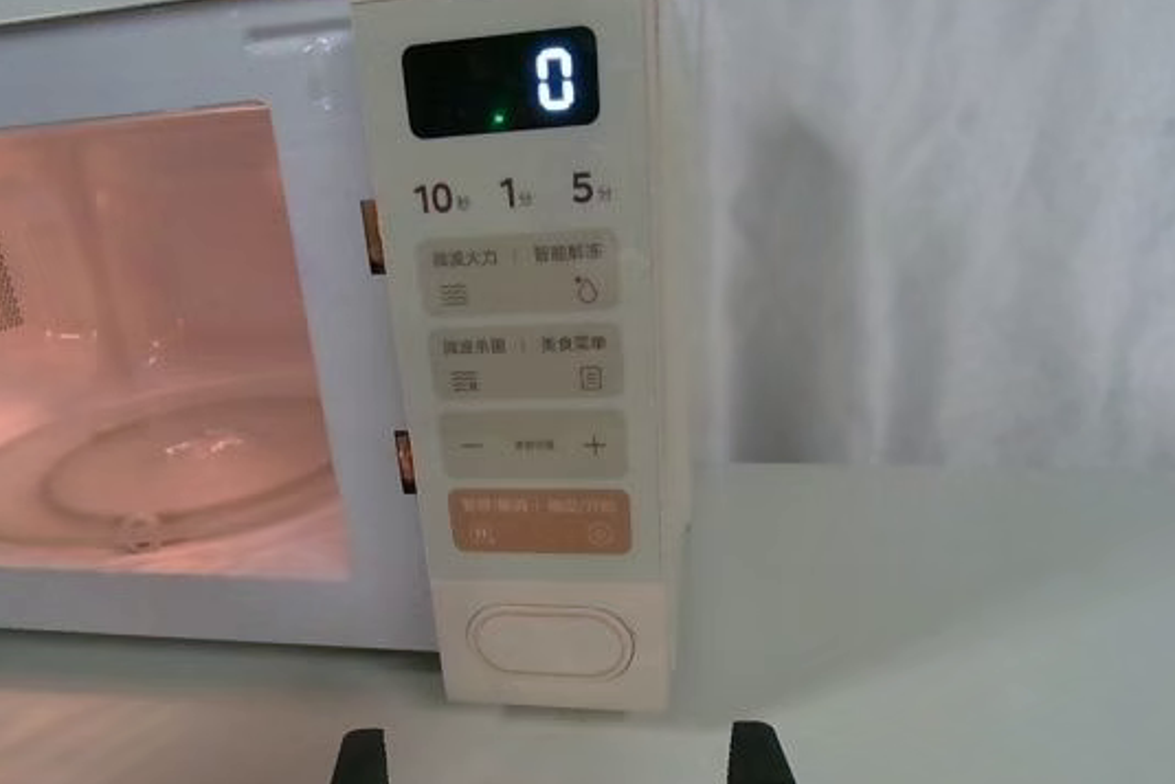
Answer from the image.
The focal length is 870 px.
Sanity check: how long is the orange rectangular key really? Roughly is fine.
End to end, the orange rectangular key spans about 6 cm.

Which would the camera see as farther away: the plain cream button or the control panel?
Between the plain cream button and the control panel, the one lying at greater depth is the plain cream button.

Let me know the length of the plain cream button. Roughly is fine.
The longest visible dimension of the plain cream button is 6 cm.

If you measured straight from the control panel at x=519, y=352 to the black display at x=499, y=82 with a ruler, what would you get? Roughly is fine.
Measured point to point, the control panel and the black display are 7 cm apart.

